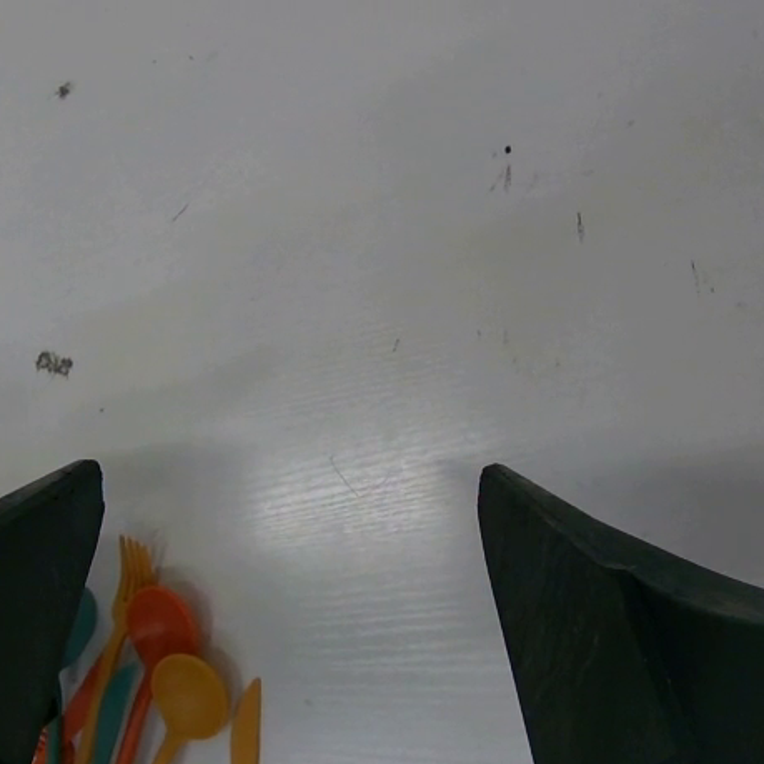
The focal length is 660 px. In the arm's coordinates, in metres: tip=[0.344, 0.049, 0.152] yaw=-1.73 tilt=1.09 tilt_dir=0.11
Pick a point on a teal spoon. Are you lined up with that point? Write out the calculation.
Teal spoon: pixel (115, 699)
Spot straight below the gripper: (451, 485)
Error right in the picture ~ -0.170 m
Error up in the picture ~ -0.105 m
Picture right, in the arm's axes = (cos(yaw), sin(yaw)) = (cos(-1.73), sin(-1.73)) = (-0.159, -0.987)
Picture up, in the arm's axes = (-sin(yaw), cos(yaw)) = (0.987, -0.159)
Move = error right * picture right + error up * picture up = -0.170 * (-0.159, -0.987) + (-0.105) * (0.987, -0.159) = (-0.077, 0.184) m
Goal = tip + move = (0.344, 0.049) + (-0.077, 0.184) = (0.267, 0.233) m
Distance to move = sqrt((-0.077)**2 + 0.184**2) = 0.199 m
Lined up (within 0.02 m)? 0.199 >= 0.02, so no
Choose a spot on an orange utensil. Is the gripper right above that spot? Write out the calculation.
Orange utensil: pixel (162, 625)
Spot straight below the gripper: (451, 485)
Error right in the picture ~ -0.138 m
Error up in the picture ~ -0.065 m
Picture right, in the arm's axes = (cos(yaw), sin(yaw)) = (cos(-1.73), sin(-1.73)) = (-0.159, -0.987)
Picture up, in the arm's axes = (-sin(yaw), cos(yaw)) = (0.987, -0.159)
Move = error right * picture right + error up * picture up = -0.138 * (-0.159, -0.987) + (-0.065) * (0.987, -0.159) = (-0.042, 0.147) m
Goal = tip + move = (0.344, 0.049) + (-0.042, 0.147) = (0.302, 0.196) m
Distance to move = sqrt((-0.042)**2 + 0.147**2) = 0.153 m
Lined up (within 0.02 m)? 0.153 >= 0.02, so no
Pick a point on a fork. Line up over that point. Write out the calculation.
Fork: pixel (137, 573)
Spot straight below the gripper: (451, 485)
Error right in the picture ~ -0.160 m
Error up in the picture ~ -0.043 m
Picture right, in the arm's axes = (cos(yaw), sin(yaw)) = (cos(-1.73), sin(-1.73)) = (-0.159, -0.987)
Picture up, in the arm's axes = (-sin(yaw), cos(yaw)) = (0.987, -0.159)
Move = error right * picture right + error up * picture up = -0.160 * (-0.159, -0.987) + (-0.043) * (0.987, -0.159) = (-0.017, 0.165) m
Goal = tip + move = (0.344, 0.049) + (-0.017, 0.165) = (0.327, 0.214) m
Distance to move = sqrt((-0.017)**2 + 0.165**2) = 0.166 m
Lined up before the move (within 0.02 m)? 0.166 >= 0.02, so no
